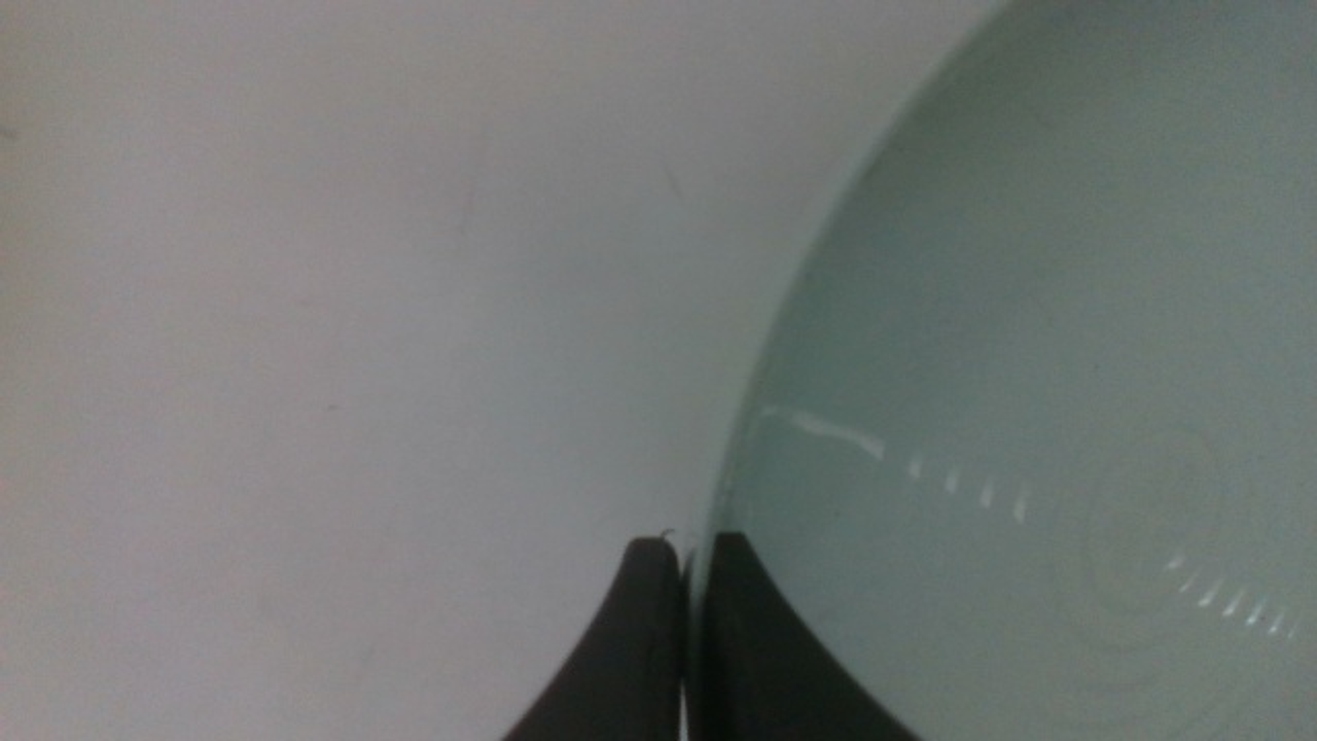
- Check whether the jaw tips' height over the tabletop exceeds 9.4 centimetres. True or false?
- False.
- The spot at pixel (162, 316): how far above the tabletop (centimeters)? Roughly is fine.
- 0 centimetres.
